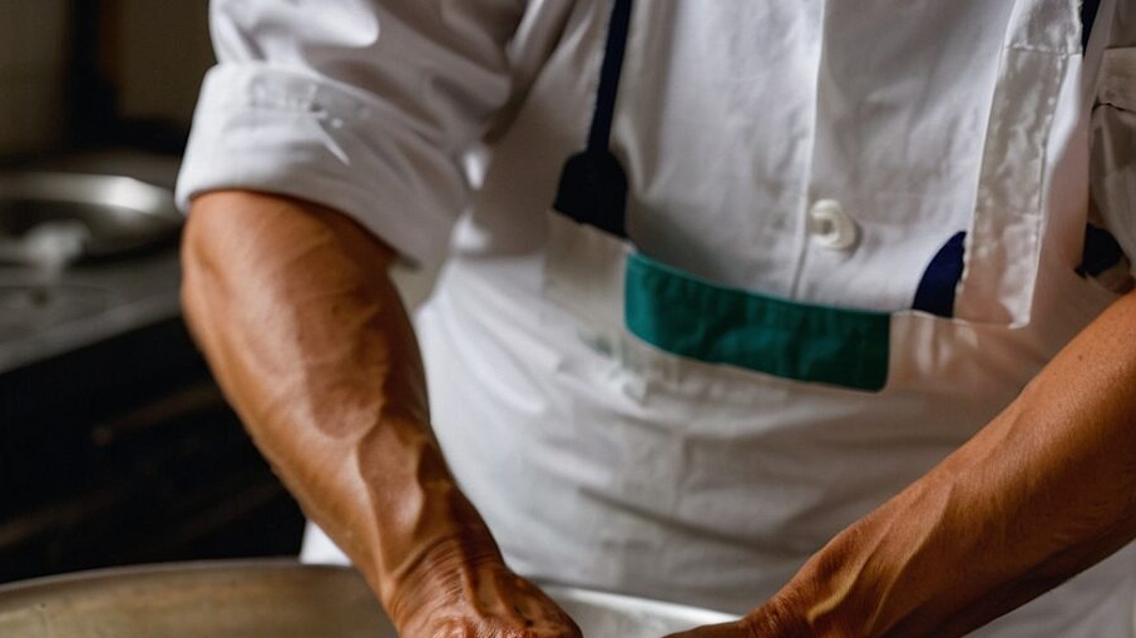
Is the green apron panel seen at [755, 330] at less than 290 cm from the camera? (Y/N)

Y

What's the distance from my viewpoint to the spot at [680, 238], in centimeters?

I'd say 127.3 cm.

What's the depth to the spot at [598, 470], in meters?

Looks like 1.315 m.

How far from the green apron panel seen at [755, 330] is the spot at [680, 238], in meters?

The distance is about 0.069 m.

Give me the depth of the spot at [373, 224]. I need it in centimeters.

Roughly 127.3 cm.

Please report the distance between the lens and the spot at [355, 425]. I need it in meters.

Roughly 1.186 m.

